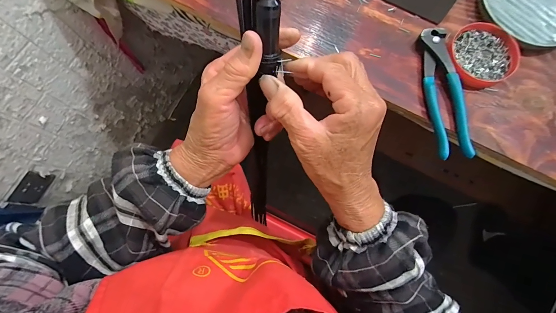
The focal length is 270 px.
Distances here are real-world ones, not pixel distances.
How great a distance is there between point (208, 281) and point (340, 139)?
0.456ft

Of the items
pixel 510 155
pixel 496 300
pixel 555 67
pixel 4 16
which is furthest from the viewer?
pixel 496 300

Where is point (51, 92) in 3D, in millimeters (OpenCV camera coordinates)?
(-532, -151, 634)

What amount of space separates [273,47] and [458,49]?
278 mm

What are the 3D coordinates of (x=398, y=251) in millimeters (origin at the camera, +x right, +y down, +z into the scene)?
(93, 73, 208)

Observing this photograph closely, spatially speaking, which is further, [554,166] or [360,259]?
[554,166]

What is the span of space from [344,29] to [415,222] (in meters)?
0.260

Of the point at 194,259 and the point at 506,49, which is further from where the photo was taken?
the point at 506,49

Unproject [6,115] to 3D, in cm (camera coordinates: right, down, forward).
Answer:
(-57.4, -8.6, 57.1)

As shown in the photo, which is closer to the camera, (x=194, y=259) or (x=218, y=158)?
(x=194, y=259)

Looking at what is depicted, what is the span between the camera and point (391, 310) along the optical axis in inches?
9.04

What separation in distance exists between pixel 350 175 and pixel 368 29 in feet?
0.821

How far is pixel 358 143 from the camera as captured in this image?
195 mm

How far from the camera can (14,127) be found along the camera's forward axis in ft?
1.955

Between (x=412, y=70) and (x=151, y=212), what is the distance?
34.0cm

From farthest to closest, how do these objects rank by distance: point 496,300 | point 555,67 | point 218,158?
point 496,300
point 555,67
point 218,158

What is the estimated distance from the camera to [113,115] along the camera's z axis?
2.782 feet

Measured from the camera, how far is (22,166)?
0.659 metres

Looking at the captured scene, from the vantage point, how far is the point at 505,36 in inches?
13.43

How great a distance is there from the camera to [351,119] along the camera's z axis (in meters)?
0.190

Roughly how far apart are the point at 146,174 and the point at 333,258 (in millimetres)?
183

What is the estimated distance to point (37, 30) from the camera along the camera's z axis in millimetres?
543

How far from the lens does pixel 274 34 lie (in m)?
0.203
